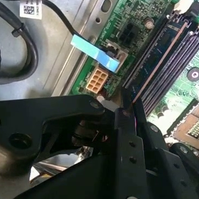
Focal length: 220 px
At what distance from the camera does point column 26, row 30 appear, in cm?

It's roughly 16.4 cm from the lens.

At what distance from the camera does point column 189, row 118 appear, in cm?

It's roughly 18.4 cm from the lens.

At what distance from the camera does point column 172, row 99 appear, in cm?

It's roughly 17.8 cm from the lens.

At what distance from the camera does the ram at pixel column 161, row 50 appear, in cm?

It's roughly 15.4 cm from the lens.

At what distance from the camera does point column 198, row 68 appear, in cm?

It's roughly 16.3 cm from the lens.

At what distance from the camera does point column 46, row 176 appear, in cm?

It's roughly 22.6 cm from the lens.

